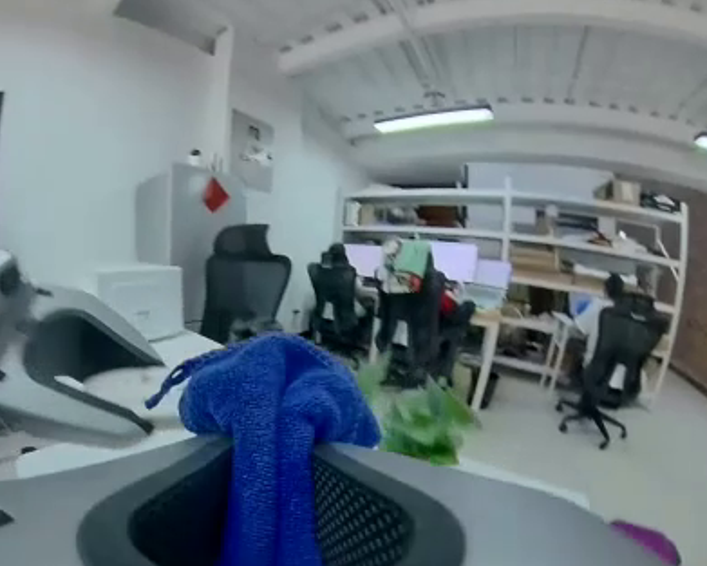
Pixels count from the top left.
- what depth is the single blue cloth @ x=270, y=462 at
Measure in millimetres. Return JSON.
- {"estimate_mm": 77}
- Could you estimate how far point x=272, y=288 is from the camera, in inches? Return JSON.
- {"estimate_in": 45.9}
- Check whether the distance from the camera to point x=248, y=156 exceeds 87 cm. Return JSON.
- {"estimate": true}
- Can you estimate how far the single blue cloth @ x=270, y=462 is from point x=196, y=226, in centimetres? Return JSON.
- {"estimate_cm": 144.6}
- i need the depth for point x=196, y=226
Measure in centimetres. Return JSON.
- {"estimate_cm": 124.3}
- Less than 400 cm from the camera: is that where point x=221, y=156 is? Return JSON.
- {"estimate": true}
